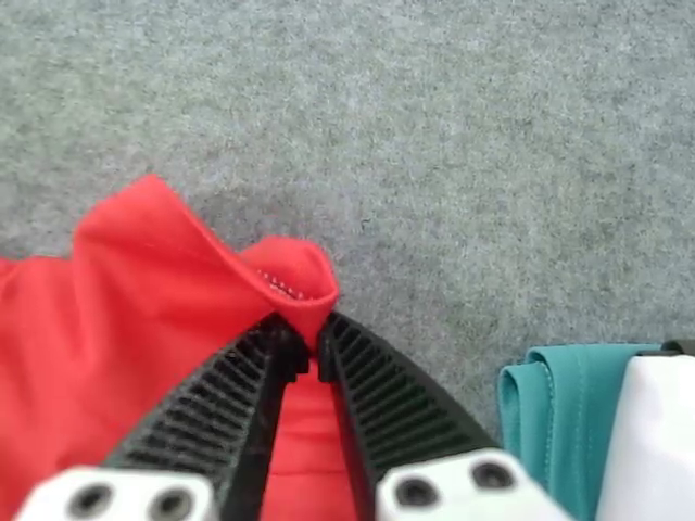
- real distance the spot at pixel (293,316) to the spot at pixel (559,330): 10.0 cm
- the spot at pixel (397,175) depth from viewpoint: 18.0 cm
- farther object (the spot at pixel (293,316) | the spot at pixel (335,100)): the spot at pixel (335,100)
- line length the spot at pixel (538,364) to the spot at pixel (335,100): 11.7 cm
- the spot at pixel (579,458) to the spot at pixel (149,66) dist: 19.8 cm
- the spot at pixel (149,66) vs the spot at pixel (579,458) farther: the spot at pixel (149,66)
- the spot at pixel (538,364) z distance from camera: 15.7 cm
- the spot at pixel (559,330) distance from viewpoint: 17.1 cm
